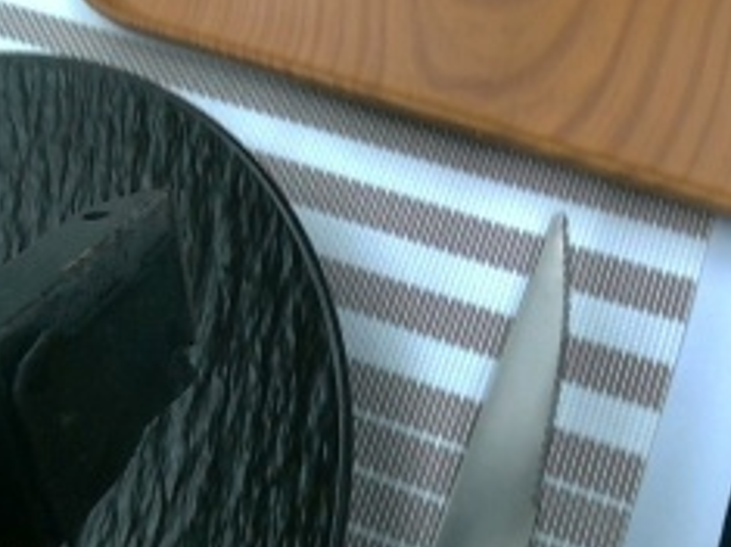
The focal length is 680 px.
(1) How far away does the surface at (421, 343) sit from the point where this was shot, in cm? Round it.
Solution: 17 cm
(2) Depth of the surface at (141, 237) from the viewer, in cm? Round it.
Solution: 8 cm
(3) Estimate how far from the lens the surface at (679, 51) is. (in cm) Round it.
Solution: 17 cm
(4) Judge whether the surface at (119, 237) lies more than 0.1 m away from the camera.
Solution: no
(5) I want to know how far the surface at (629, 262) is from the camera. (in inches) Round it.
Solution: 7 in
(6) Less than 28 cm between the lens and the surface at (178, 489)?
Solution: yes
